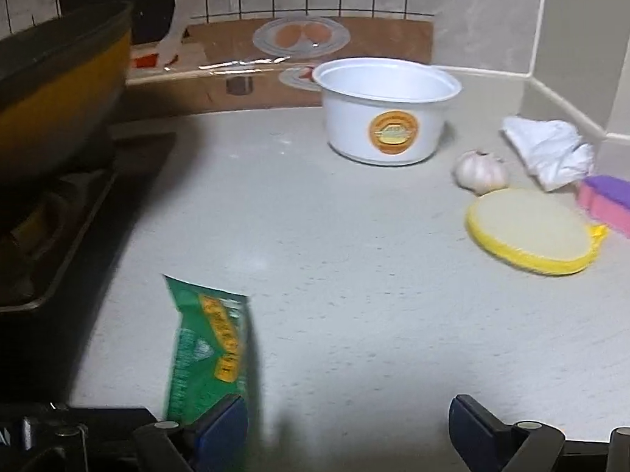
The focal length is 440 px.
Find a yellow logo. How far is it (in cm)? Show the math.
Position in the image: (394, 131)
Edges: (368, 132), (417, 132)
Apparent span = 417 - 368 = 49 px
True span ~ 4.5 cm
Distance from the camera = focal length * true span / apparent span = 440 * 4.5 / 49 = 40.4 cm
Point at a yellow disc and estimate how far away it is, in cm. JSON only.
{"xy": [525, 227], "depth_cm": 32.5}
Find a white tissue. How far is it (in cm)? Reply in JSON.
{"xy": [553, 150], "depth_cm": 39.7}
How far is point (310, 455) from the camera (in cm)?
20.5
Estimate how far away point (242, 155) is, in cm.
43.6
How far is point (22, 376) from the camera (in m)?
0.222
